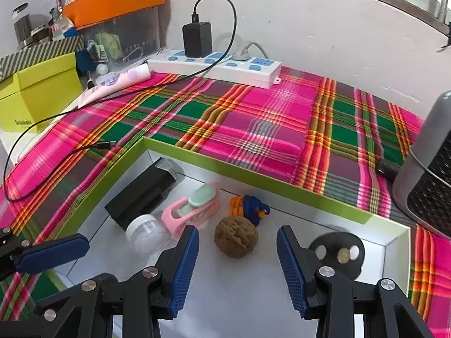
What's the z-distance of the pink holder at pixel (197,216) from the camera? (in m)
Maybe 0.154 m.
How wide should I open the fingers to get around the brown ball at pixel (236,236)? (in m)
0.030 m, roughly.
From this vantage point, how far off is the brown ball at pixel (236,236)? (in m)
0.135 m.
